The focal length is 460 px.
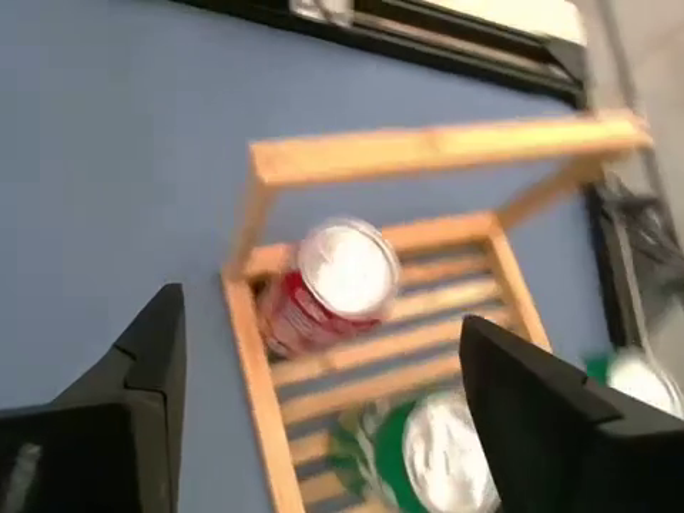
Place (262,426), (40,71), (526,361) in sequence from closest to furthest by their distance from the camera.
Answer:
(526,361)
(262,426)
(40,71)

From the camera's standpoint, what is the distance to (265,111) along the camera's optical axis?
41.3 cm

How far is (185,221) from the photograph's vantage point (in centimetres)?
35.3

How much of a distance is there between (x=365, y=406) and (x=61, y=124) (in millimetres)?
320

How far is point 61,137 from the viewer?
0.345 m

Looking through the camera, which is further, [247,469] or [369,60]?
[369,60]

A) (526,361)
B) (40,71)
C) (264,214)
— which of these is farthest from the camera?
(40,71)

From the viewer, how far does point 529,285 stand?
0.436 metres

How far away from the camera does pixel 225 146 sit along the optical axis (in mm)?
388

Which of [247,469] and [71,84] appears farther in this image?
[71,84]

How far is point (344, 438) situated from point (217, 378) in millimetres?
97

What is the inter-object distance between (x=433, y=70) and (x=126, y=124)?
31.8 cm

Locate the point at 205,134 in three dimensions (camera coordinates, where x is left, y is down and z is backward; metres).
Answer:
(0.116, -0.103, -0.386)

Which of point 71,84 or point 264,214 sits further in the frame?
point 71,84

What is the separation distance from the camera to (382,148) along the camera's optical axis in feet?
0.743

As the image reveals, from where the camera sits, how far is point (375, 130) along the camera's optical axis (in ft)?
1.456

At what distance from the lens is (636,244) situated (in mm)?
494

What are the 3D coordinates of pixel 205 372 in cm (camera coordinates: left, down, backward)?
(9.6, 8.2, -31.9)

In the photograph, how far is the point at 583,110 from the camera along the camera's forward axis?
0.537 metres

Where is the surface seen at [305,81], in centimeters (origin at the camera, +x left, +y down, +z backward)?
(3.5, -16.7, -43.9)

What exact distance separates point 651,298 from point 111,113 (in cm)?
54.1

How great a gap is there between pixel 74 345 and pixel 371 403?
8.38 inches

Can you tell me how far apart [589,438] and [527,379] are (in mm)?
17
